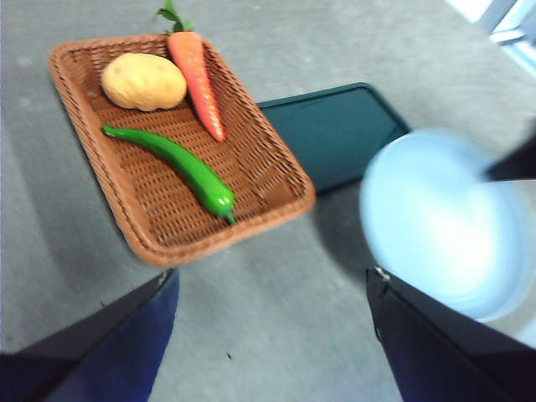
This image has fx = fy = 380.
Measuring in pixels up from the bottom edge of the photo, is the green pepper at pixel (213, 193) at a greater height than the carrot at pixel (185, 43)?
no

Which way must the camera pan, left or right, for the carrot to leave the frame without ever passing the middle?
right

Turn the image a quarter turn anticlockwise: which of the green pepper at pixel (213, 193) or the carrot is then nearer the right-hand edge?
the green pepper

